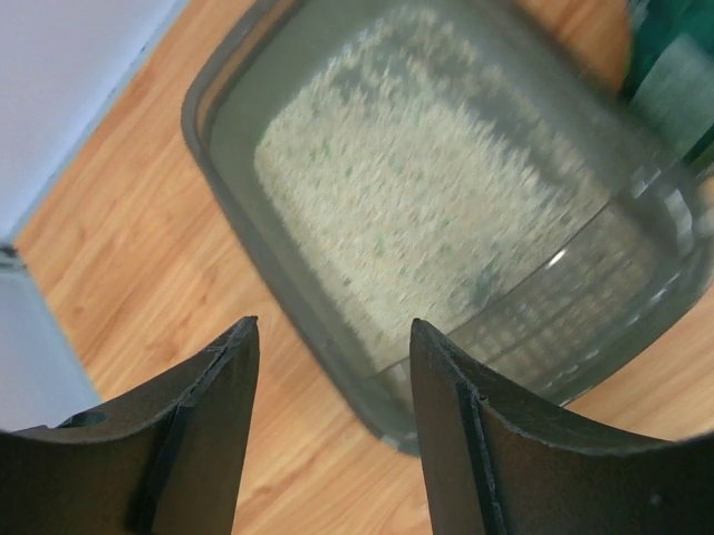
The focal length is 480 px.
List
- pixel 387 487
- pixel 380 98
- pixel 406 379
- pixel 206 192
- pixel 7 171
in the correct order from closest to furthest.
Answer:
pixel 406 379, pixel 387 487, pixel 380 98, pixel 206 192, pixel 7 171

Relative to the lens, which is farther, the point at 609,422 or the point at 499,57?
the point at 499,57

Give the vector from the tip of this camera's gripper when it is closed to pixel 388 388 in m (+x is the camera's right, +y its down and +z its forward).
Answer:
(0.028, 0.062, 0.175)

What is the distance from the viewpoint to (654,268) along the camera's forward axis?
27.5 cm

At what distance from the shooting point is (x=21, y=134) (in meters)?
0.544

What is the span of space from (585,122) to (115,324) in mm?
490

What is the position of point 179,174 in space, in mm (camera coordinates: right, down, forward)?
(-191, -100, 509)

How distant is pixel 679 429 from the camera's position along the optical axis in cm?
32.6

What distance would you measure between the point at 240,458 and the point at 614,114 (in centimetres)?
28.2

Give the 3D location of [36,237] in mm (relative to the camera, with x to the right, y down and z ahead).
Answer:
(-404, -37, 587)

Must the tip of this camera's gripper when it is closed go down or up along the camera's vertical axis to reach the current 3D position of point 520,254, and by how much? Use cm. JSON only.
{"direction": "up", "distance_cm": 2.8}

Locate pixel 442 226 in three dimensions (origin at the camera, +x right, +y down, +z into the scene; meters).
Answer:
(0.067, -0.032, 0.388)

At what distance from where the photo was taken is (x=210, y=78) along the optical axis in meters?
0.358

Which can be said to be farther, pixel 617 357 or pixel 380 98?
pixel 380 98

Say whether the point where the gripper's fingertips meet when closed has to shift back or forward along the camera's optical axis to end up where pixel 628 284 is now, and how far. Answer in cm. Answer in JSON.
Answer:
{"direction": "forward", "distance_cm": 13.1}

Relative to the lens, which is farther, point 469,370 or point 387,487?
point 387,487

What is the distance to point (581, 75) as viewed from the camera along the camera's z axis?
30.3 cm

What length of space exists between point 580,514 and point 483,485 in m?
0.024

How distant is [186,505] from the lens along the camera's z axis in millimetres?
76

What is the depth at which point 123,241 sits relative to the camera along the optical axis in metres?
0.530

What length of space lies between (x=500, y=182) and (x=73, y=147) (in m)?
0.508

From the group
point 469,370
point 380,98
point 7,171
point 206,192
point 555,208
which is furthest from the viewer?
point 7,171

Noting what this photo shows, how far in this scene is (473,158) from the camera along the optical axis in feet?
1.272

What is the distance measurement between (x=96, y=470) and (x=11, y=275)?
724 millimetres

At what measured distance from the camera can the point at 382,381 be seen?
1.070 ft

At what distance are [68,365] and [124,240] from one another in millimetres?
173

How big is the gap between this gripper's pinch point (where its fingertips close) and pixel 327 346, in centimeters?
19.4
